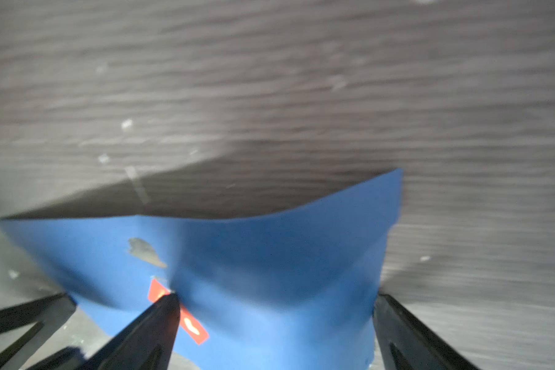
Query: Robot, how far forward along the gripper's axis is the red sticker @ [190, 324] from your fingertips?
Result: 0.9 centimetres
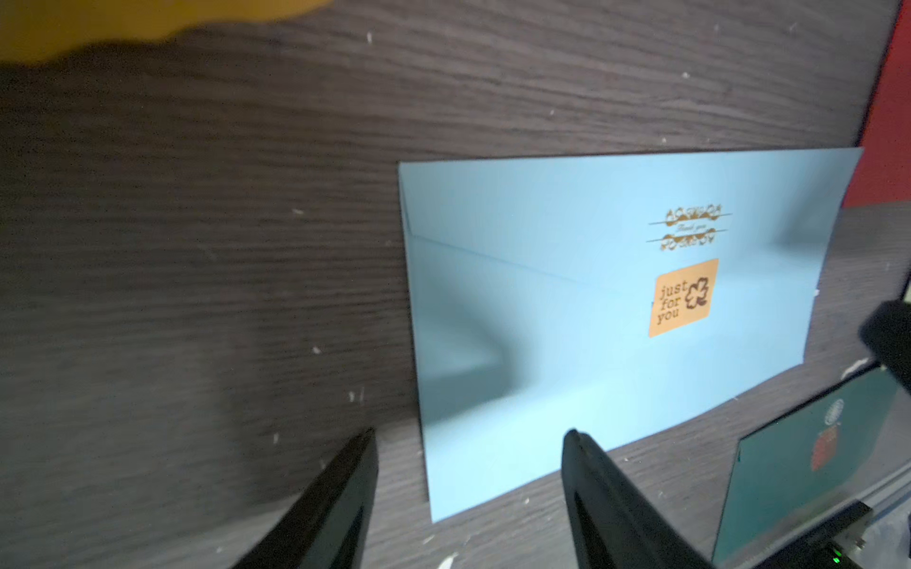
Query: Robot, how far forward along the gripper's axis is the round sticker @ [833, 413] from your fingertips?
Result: 9.9 centimetres
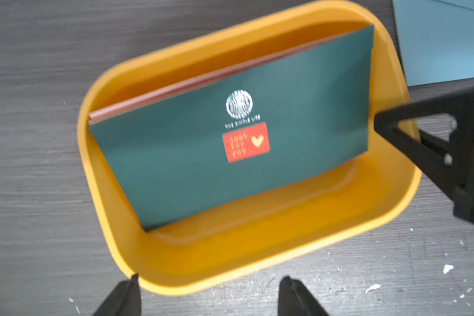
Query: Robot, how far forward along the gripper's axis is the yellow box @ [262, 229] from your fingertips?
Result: 11.4 centimetres
